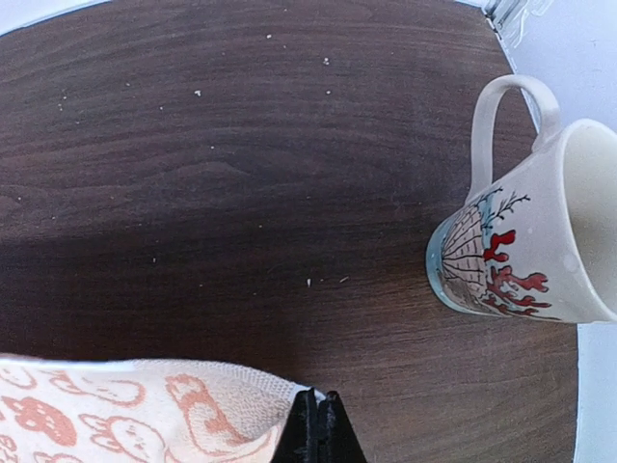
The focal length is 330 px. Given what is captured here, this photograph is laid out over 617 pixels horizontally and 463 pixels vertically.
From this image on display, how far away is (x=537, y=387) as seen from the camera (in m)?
0.212

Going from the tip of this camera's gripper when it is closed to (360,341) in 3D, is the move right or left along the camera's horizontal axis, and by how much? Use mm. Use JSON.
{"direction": "right", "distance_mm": 29}

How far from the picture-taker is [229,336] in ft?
0.655

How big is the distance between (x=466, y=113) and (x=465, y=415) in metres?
0.257

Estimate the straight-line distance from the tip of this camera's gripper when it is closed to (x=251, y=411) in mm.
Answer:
100

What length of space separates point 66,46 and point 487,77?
44.9cm

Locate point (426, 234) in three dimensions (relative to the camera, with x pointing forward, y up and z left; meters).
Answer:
(0.232, -0.004, -0.084)

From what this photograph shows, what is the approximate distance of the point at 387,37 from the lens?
0.278m

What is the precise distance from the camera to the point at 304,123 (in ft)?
0.794

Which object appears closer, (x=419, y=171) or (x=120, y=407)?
(x=120, y=407)

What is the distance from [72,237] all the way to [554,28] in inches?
22.23

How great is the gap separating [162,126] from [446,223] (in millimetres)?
223

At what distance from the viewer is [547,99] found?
0.121m

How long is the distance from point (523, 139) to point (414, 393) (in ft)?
0.833

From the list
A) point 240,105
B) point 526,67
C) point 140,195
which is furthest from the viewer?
point 526,67

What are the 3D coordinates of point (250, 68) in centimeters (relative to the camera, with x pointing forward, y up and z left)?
(25.0, 13.5, 5.3)

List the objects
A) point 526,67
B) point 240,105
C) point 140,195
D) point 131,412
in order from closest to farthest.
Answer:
point 131,412
point 140,195
point 240,105
point 526,67

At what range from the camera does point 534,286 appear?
0.116 m

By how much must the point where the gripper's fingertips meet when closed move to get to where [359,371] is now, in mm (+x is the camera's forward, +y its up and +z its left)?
(111, -40, -29)

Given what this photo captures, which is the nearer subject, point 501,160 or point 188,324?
point 188,324

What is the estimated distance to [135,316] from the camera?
19.4cm

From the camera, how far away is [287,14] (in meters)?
0.272

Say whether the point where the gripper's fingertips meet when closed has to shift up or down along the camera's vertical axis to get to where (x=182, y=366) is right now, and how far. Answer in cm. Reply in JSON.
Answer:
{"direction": "down", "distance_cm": 2.8}

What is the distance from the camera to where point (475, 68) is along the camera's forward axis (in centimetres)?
28.5

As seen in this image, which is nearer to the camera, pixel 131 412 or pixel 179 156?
pixel 131 412

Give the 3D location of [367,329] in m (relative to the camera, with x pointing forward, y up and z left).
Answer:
(0.211, -0.067, -0.036)

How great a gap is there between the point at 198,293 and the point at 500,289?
0.180 meters
